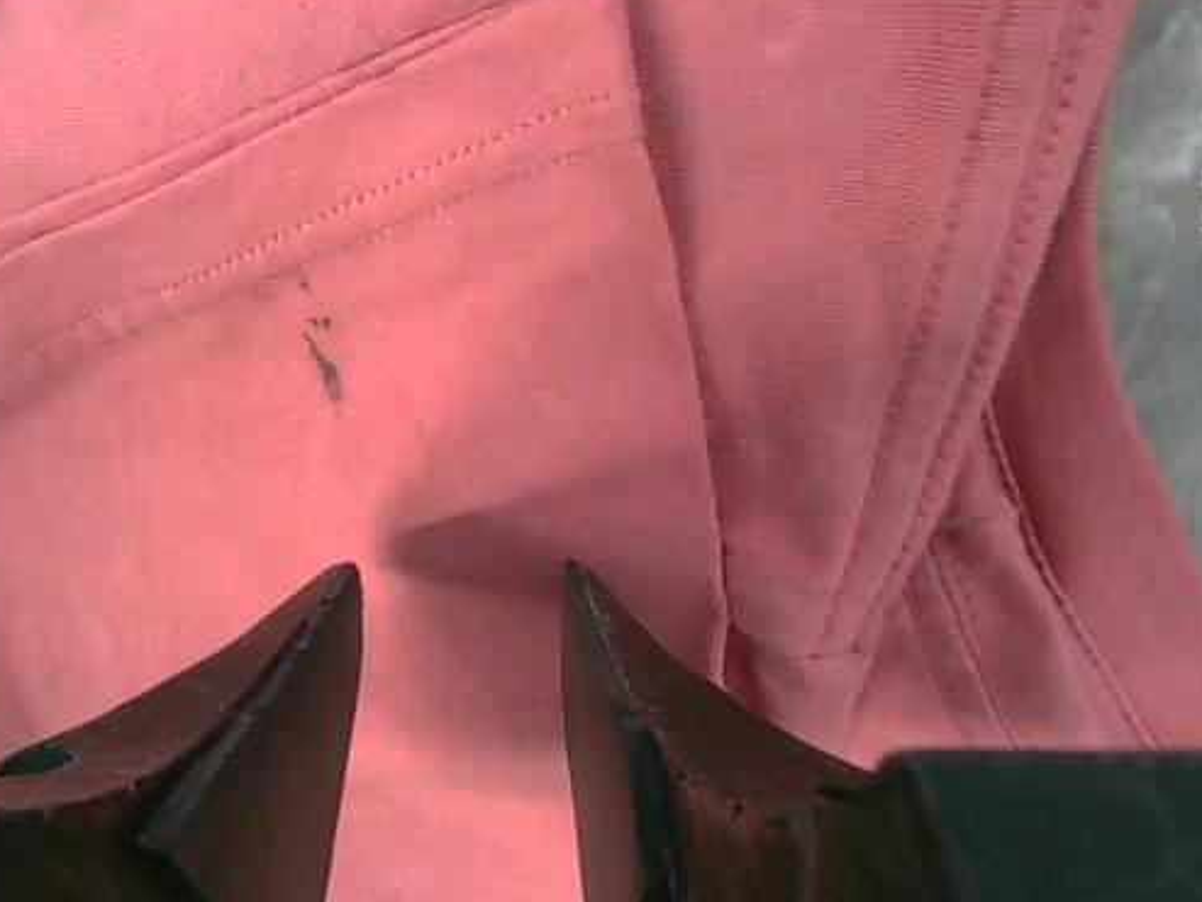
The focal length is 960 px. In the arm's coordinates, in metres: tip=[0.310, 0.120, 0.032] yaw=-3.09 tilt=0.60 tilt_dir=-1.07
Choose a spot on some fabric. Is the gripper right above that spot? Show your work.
Fabric: at (449, 240)
Spot straight below the gripper: (469, 577)
Offset right in the image ≈ -0.002 m
Offset up in the image ≈ 0.052 m
Image right, in the arm's axes = (cos(yaw), sin(yaw)) = (cos(-3.09), sin(-3.09)) = (-0.999, -0.052)
Image up, in the arm's axes = (-sin(yaw), cos(yaw)) = (0.052, -0.999)
Move = offset right · image right + offset up · image up = -0.002 · (-0.999, -0.052) + 0.052 · (0.052, -0.999) = (0.005, -0.052) m
Goal = tip + move = (0.310, 0.120) + (0.005, -0.052) = (0.315, 0.068) m
Distance to move = √(0.005² + (-0.052)²) = 0.052 m
Lined up (within 0.02 m)? 0.052 ≥ 0.02, so no
